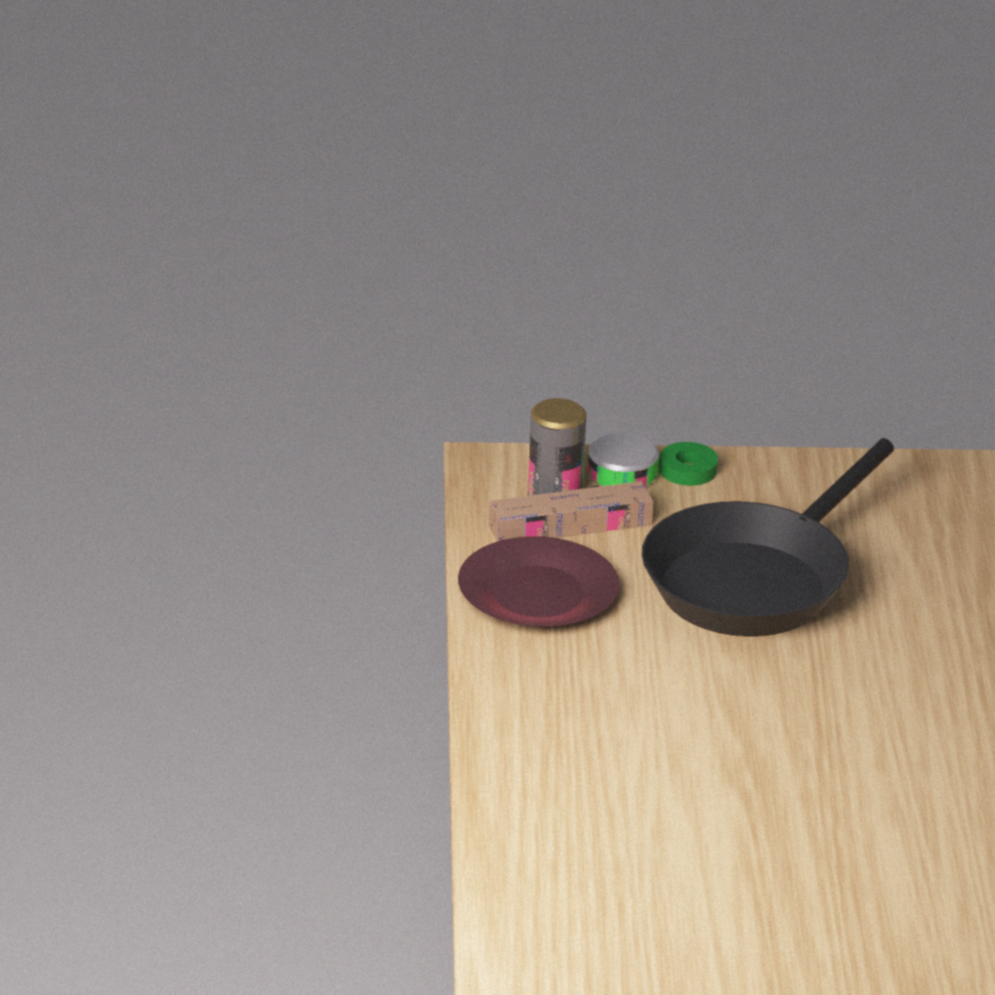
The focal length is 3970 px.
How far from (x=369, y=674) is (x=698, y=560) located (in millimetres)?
1338

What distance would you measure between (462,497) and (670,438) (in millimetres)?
1766

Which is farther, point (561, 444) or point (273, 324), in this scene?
point (273, 324)

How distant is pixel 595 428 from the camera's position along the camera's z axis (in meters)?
6.509

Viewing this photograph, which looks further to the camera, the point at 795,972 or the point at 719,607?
the point at 719,607

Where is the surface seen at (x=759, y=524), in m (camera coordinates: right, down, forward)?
(0.309, 0.032, 4.682)

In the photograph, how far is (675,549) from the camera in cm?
465.2

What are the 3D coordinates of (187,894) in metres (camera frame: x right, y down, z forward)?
(-0.425, 0.544, 5.453)

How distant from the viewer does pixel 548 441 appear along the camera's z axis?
4683 mm

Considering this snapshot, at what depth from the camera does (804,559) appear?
4.654 m

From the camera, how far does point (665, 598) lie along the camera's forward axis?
14.933 feet

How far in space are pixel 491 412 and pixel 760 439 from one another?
445mm

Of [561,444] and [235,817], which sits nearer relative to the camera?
[561,444]

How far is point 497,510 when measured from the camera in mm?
4668

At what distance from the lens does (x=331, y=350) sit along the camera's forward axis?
6692mm

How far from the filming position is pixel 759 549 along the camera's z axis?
15.333ft

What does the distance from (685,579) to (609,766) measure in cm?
37.5

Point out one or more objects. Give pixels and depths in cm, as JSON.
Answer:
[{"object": "can", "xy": [623, 460], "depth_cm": 477.2}]
